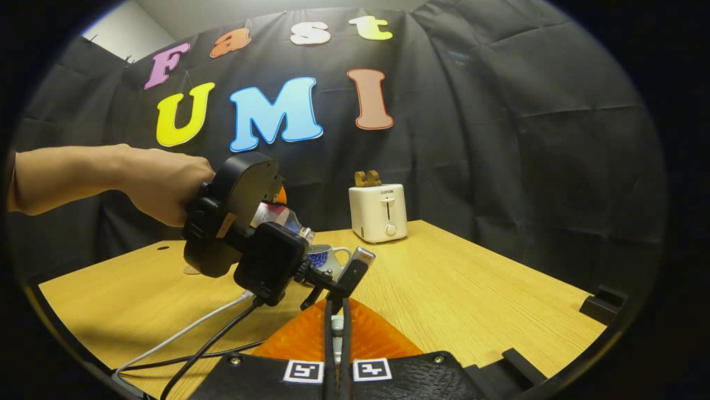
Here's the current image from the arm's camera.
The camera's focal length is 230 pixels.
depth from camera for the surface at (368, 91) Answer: It's roughly 806 mm from the lens.
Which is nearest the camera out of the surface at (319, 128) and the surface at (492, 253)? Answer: The surface at (492, 253).
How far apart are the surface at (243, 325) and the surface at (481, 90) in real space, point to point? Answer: Just about 1021 mm.
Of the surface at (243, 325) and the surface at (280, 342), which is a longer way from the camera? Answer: Looks like the surface at (243, 325).
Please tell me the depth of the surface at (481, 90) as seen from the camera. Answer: Estimated at 649 mm.
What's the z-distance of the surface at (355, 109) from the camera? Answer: Depth: 800 mm.
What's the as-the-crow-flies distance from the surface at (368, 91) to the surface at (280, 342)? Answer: Estimated: 937 mm.
